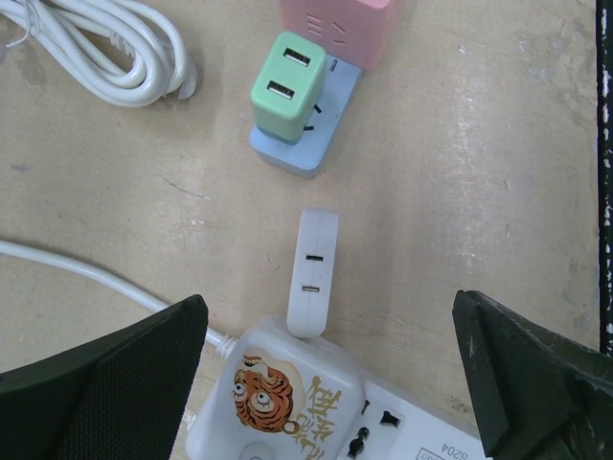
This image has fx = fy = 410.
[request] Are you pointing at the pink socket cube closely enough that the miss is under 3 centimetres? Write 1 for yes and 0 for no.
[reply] 0
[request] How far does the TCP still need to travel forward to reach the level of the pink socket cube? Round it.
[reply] 13 centimetres
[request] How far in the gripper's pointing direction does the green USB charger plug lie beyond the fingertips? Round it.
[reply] 10 centimetres
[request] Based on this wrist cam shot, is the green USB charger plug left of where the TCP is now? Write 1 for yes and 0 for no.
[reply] 1
